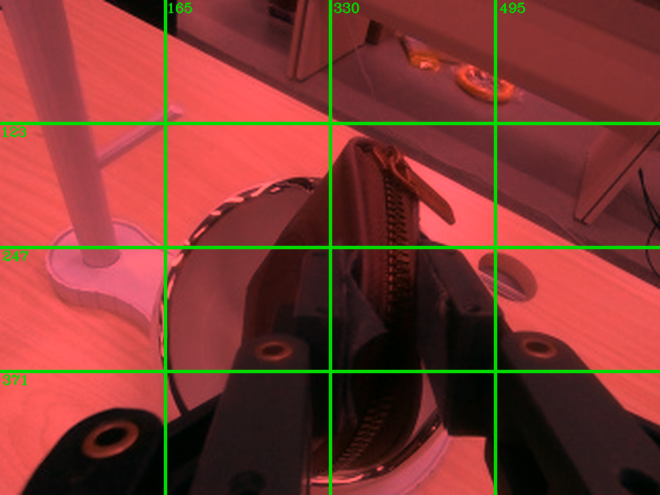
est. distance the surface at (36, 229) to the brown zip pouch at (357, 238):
26 cm
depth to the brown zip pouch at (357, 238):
11 cm
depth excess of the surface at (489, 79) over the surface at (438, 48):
69 cm
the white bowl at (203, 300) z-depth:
19 cm
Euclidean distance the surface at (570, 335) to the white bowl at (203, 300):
27 cm
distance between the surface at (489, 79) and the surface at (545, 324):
215 cm
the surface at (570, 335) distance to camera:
32 cm
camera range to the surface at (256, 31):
206 cm
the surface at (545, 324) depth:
32 cm
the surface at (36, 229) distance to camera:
29 cm
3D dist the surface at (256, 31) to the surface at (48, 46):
210 cm
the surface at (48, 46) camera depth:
17 cm
